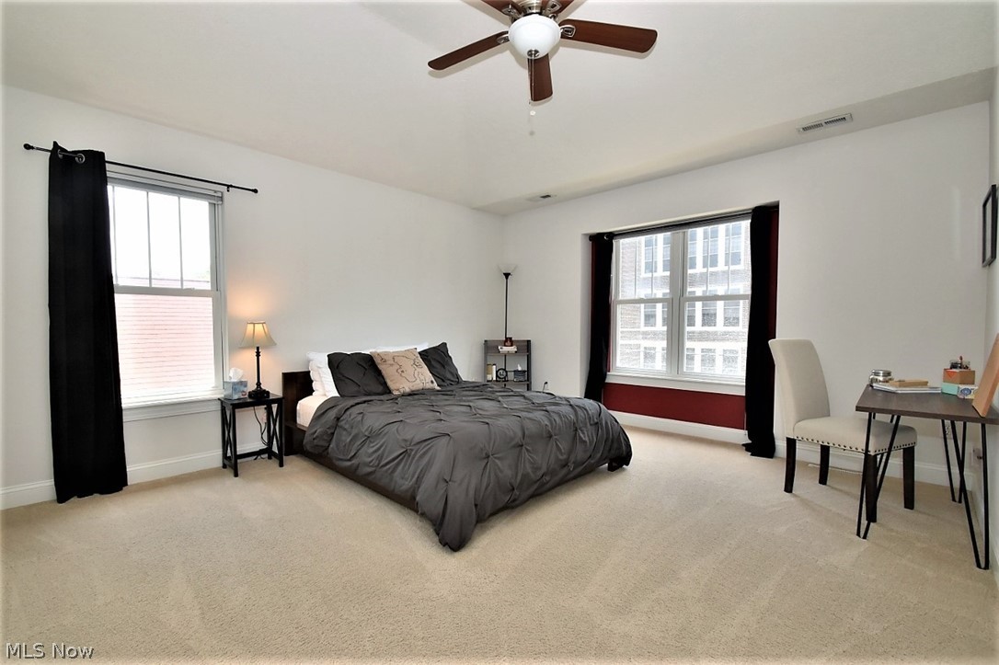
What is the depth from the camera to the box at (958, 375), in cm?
243.0
